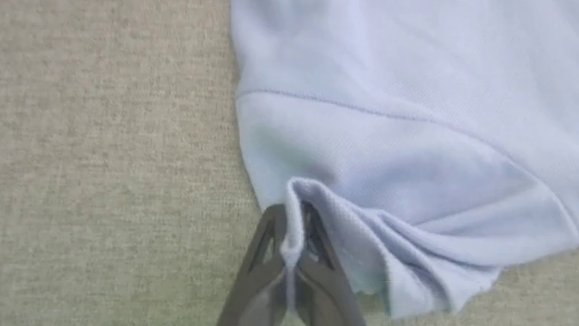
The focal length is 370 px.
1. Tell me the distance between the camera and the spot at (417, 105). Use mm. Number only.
144
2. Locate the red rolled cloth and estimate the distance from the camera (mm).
not found
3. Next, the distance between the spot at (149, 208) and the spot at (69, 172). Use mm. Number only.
32
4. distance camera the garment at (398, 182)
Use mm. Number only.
131
